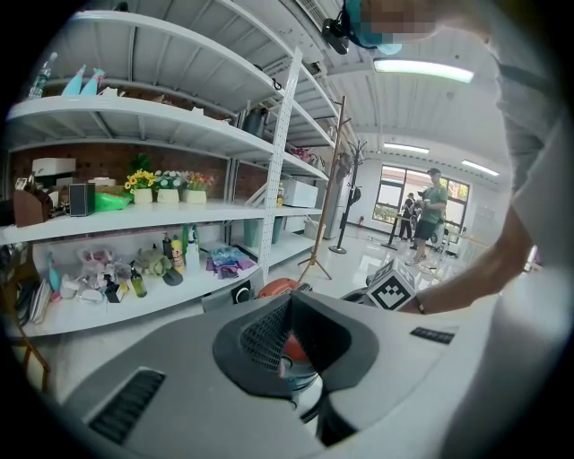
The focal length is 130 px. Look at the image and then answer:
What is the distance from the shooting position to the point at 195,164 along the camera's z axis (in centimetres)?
95.3

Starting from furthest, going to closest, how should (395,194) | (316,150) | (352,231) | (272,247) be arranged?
(395,194), (352,231), (316,150), (272,247)

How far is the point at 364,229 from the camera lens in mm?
4735

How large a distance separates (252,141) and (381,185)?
5.461m

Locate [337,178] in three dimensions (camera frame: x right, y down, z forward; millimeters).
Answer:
(398, -432, 1073)

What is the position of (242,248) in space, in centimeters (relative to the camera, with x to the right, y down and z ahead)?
(-49.0, 19.5, 133.3)

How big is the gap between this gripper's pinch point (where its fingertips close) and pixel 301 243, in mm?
1604

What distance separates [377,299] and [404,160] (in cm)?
593.5

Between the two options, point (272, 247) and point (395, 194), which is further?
point (395, 194)

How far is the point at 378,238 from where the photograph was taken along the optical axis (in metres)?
3.507

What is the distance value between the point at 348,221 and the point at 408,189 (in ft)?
8.691

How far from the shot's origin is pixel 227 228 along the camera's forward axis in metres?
1.295

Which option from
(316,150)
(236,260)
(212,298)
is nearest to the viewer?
(212,298)

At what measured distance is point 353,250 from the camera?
2239mm

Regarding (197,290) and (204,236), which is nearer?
(197,290)

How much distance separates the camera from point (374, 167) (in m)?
4.396

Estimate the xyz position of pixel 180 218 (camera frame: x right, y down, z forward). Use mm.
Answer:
(-476, -50, 493)

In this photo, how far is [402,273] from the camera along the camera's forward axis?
0.191 metres

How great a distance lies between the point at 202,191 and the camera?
0.743m

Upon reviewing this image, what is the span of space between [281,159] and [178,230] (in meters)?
1.017

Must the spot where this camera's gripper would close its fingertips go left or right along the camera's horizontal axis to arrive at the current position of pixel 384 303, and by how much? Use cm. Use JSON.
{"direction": "right", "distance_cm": 15.5}

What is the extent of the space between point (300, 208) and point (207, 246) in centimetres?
97.5

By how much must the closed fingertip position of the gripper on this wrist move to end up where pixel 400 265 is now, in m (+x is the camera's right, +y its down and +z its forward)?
(0.202, 0.016, 0.103)

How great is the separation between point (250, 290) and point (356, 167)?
2.099 m

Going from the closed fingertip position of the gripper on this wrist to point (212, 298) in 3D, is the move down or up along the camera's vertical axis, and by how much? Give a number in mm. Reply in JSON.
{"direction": "down", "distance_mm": 165}

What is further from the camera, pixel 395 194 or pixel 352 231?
pixel 395 194

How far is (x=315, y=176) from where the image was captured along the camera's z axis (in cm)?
159.2
